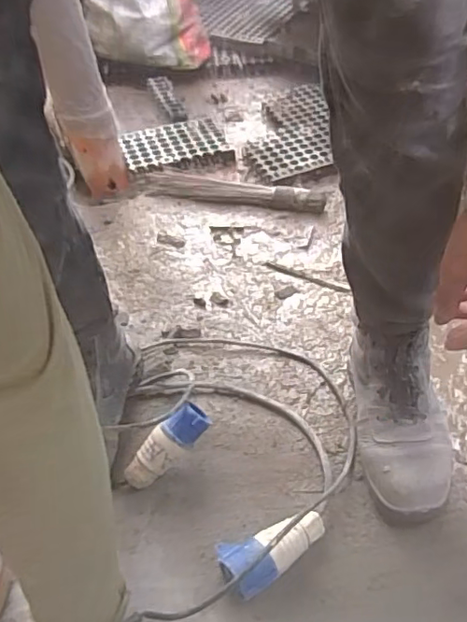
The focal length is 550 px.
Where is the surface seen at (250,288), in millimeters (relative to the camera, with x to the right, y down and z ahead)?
(35, -34, 933)

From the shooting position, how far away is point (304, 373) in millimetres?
776

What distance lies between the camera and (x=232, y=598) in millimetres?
558

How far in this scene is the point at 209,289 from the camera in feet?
3.090

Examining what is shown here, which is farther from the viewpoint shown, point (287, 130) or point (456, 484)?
point (287, 130)

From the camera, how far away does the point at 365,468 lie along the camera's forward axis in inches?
25.04

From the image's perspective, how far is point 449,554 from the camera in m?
0.556

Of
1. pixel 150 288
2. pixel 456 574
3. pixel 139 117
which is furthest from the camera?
pixel 139 117

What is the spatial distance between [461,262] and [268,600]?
0.398 meters

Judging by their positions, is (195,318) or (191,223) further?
(191,223)

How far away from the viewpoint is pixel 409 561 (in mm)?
558

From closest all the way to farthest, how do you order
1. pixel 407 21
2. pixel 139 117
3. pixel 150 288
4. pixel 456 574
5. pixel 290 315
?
1. pixel 407 21
2. pixel 456 574
3. pixel 290 315
4. pixel 150 288
5. pixel 139 117

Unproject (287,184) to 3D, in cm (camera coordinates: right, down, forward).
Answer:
(11.6, -24.9, 114.1)

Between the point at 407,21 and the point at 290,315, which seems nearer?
the point at 407,21

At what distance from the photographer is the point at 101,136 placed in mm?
1132

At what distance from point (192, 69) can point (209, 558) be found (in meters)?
1.283

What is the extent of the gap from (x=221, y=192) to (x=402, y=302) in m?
0.653

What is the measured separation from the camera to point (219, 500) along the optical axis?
65.7 cm

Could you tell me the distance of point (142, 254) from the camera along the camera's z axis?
103.8 centimetres

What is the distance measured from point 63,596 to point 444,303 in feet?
1.284

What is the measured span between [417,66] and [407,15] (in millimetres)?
31

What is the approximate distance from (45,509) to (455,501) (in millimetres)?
465

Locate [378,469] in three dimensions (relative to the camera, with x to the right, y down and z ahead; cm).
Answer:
(16.8, 18.4, 59.7)
